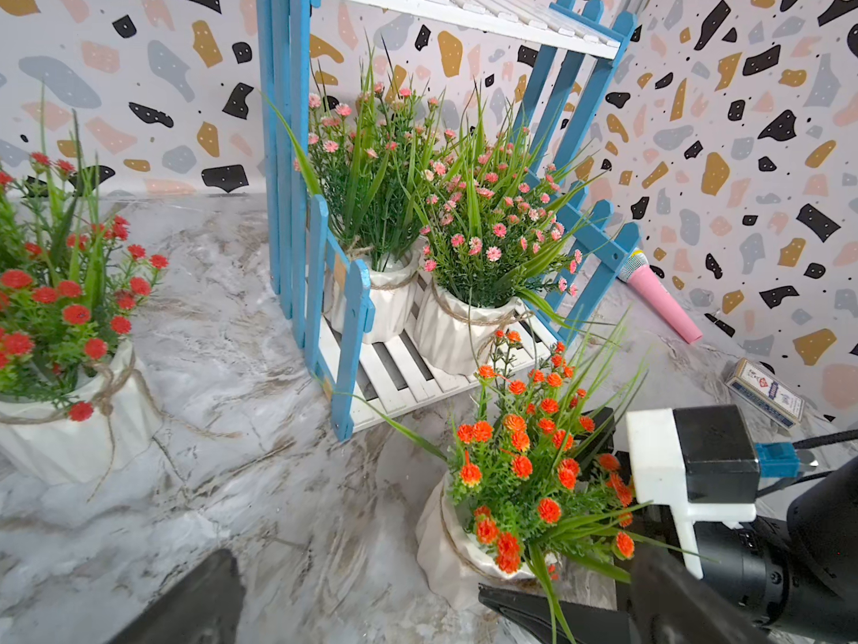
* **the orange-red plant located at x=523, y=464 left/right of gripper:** right
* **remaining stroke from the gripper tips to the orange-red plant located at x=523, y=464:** 83 millimetres
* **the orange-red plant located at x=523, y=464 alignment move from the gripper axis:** 43 millimetres to the right, 47 millimetres down
